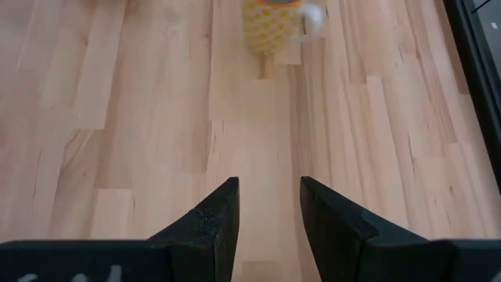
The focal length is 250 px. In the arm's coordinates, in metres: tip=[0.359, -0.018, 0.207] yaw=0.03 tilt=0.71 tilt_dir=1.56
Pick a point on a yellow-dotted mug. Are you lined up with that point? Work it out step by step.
Yellow-dotted mug: pixel (272, 16)
Spot straight below the gripper: (252, 218)
Offset right in the picture ≈ 0.022 m
Offset up in the picture ≈ 0.232 m
Picture right, in the arm's axes = (cos(yaw), sin(yaw)) = (cos(0.03), sin(0.03)) = (1.000, 0.030)
Picture up, in the arm's axes = (-sin(yaw), cos(yaw)) = (-0.030, 1.000)
Move = offset right × picture right + offset up × picture up = 0.022 × (1.000, 0.030) + 0.232 × (-0.030, 1.000) = (0.015, 0.233) m
Goal = tip + move = (0.359, -0.018) + (0.015, 0.233) = (0.374, 0.215) m
Length of the move = √(0.015² + 0.233²) = 0.233 m
Lined up (within 0.02 m)? 0.233 ≥ 0.02, so no
